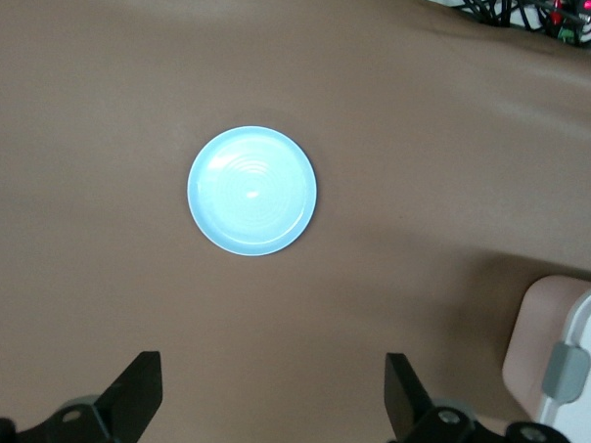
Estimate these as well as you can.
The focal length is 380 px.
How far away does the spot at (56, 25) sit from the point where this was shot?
0.551 m
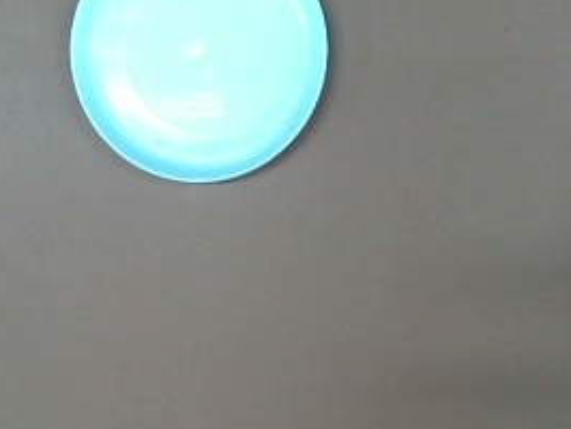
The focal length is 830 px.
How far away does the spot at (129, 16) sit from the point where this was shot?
0.617 m
